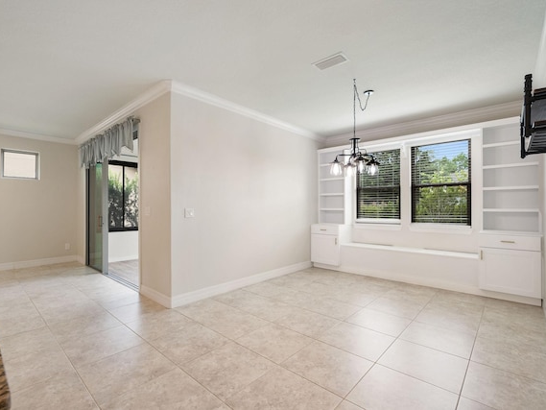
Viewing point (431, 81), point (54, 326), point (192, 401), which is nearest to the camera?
point (192, 401)

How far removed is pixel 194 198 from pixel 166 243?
0.67 metres

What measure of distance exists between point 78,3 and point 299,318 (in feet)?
11.4

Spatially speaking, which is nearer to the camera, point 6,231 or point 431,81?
point 431,81

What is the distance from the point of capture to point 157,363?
223 centimetres

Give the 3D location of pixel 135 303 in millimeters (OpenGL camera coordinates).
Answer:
(-1776, -1275, -3554)

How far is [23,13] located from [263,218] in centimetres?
353

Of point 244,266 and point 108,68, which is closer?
point 108,68

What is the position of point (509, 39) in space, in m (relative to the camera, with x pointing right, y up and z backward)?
(2.14, 1.50, -2.61)

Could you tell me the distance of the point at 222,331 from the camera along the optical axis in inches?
110

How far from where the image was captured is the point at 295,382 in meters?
2.03

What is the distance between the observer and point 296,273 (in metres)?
5.17

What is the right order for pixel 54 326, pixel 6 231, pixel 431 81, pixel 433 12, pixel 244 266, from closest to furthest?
pixel 433 12 < pixel 54 326 < pixel 431 81 < pixel 244 266 < pixel 6 231

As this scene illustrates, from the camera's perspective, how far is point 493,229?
4212mm

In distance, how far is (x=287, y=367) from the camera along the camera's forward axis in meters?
2.22

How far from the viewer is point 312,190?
19.1ft

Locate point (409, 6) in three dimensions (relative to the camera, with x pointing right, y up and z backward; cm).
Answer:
(103, 151, -216)

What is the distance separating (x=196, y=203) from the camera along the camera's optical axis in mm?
3660

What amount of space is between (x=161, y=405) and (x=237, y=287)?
2.40 m

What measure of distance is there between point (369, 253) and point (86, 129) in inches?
225

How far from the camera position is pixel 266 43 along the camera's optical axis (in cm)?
259

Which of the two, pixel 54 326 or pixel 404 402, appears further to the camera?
pixel 54 326

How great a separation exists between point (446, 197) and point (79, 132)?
22.6ft
